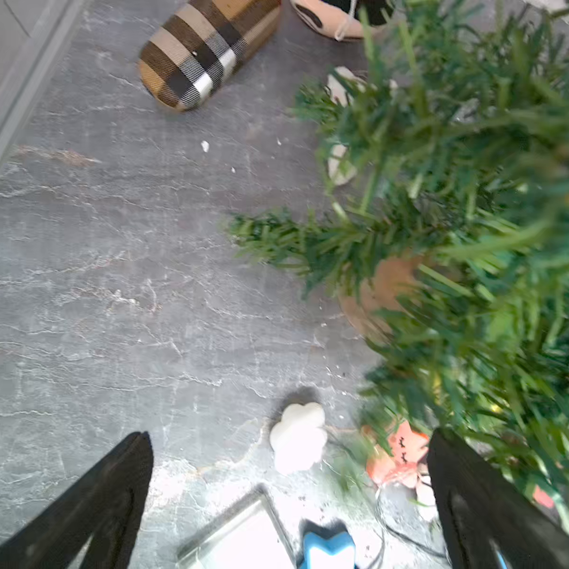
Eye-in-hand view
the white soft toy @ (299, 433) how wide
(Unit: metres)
Roughly 0.050 metres
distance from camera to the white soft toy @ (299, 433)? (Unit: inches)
Roughly 10.4 inches
